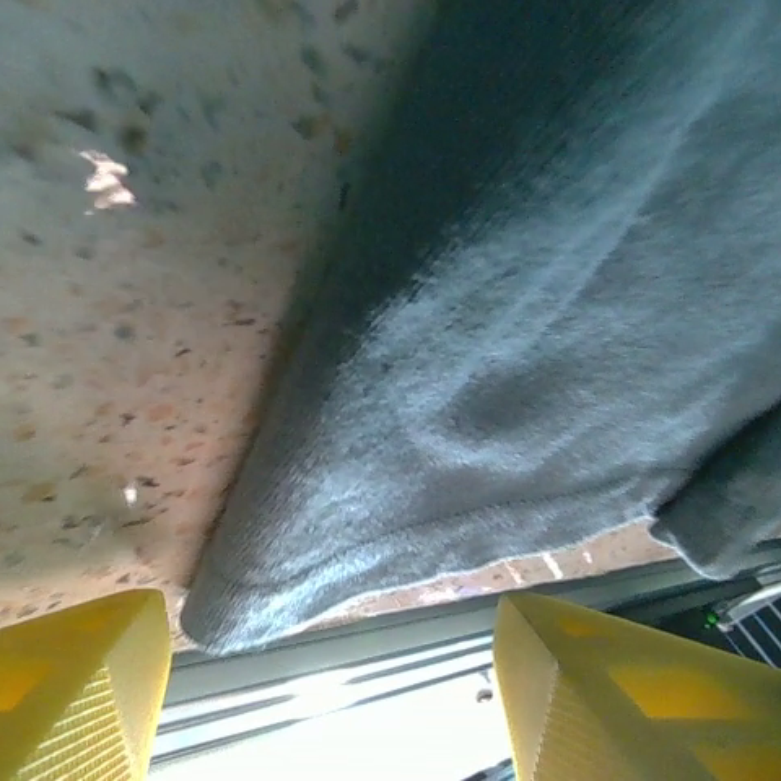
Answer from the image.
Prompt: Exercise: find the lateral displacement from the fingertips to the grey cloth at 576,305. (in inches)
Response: About 1.3 inches to the right, I think.

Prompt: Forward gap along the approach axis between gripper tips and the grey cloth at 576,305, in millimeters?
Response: 16 millimeters or so.

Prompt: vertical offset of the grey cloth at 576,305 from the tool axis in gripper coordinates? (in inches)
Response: It's 1.7 inches up.

